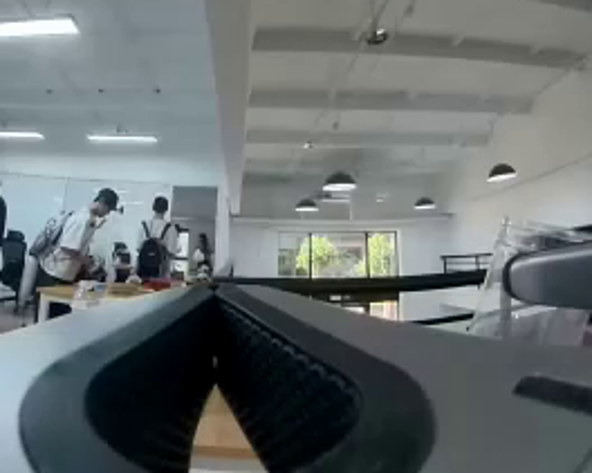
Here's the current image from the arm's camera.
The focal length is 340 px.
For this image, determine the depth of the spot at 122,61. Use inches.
157.0 in

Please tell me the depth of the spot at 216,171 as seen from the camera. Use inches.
245.4 in

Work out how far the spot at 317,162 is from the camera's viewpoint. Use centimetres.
692.9 cm

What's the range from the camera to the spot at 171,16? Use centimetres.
315.5 cm

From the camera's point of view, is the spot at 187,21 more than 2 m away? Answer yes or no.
Yes

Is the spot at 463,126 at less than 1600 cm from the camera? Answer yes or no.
Yes

